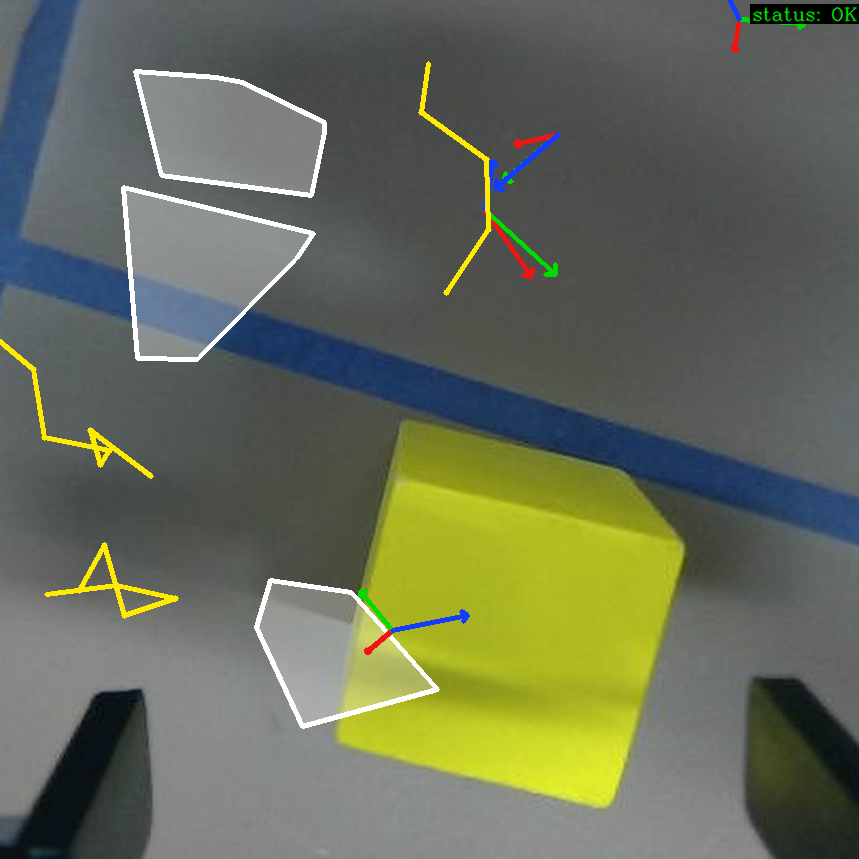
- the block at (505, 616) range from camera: 15 centimeters
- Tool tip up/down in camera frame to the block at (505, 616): up
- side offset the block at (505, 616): right 1 centimeter
